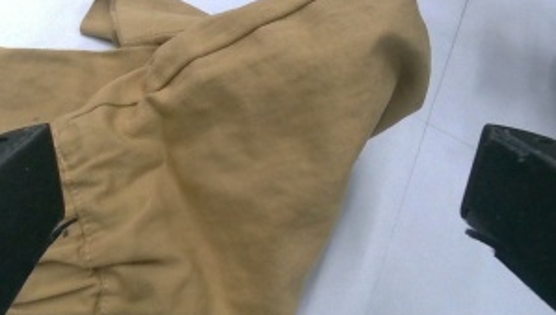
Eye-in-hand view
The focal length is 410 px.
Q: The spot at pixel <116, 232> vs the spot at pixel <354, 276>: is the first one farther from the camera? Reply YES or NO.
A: NO
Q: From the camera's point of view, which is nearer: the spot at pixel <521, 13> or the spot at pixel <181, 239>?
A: the spot at pixel <181, 239>
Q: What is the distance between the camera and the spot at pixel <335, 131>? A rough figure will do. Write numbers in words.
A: fifteen centimetres
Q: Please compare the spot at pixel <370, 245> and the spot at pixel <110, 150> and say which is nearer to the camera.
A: the spot at pixel <110, 150>
